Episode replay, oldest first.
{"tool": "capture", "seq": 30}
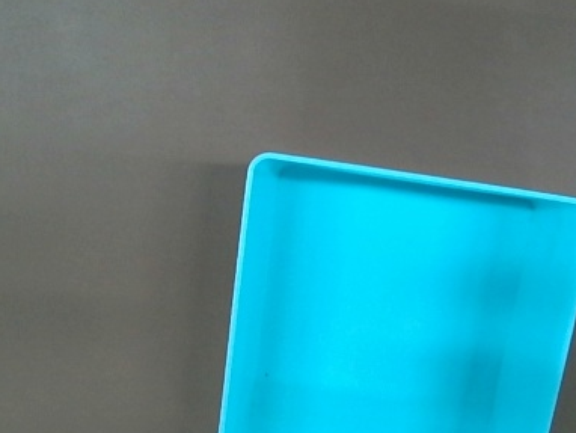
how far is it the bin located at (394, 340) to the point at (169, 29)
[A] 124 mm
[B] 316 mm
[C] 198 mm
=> [B]
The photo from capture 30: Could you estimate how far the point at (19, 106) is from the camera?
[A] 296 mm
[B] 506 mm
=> [B]
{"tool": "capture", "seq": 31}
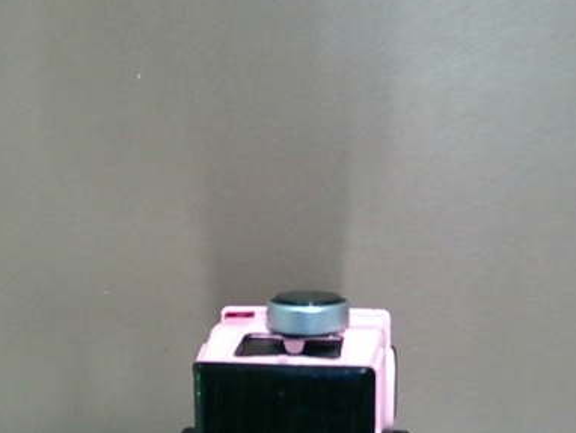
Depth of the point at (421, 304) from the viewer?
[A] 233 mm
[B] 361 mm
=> [A]
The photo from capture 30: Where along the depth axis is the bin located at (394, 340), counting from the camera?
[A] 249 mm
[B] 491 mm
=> [B]
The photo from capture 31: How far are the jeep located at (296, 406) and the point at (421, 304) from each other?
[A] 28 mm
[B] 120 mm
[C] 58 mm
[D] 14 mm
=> [B]
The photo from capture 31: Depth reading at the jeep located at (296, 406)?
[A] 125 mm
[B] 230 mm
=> [A]
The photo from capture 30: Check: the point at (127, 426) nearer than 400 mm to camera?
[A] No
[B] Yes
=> [A]
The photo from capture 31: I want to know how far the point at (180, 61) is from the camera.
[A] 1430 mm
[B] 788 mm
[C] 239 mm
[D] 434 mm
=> [C]
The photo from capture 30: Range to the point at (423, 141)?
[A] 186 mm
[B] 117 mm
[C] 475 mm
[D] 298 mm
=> [C]
